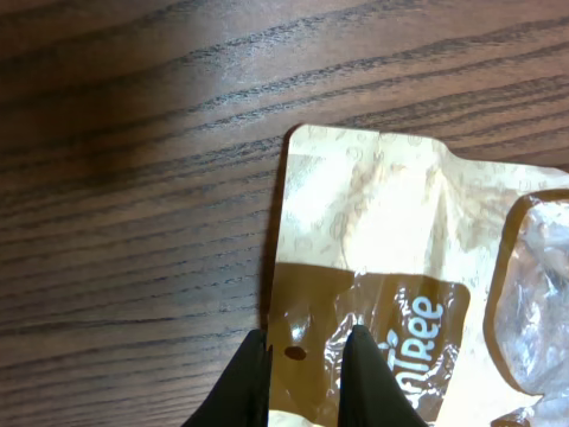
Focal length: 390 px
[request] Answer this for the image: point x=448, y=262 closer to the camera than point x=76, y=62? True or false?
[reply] False
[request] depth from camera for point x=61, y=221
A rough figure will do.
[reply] 113 mm
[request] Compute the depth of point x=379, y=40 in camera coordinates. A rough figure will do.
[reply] 119 mm
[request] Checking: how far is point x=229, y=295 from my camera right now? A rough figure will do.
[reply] 136 mm
